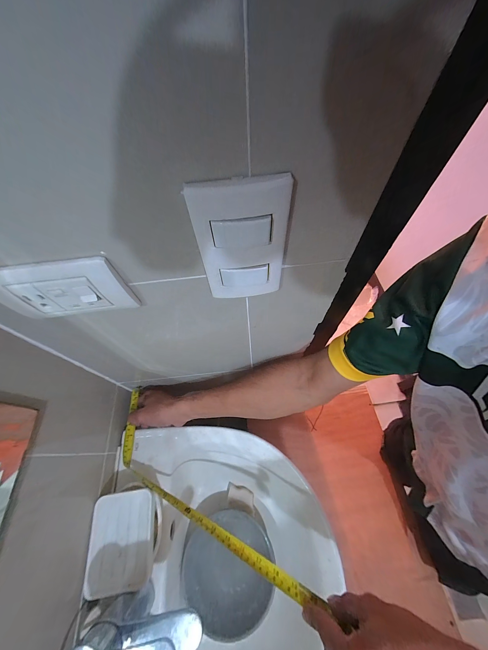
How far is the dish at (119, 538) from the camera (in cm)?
35.9
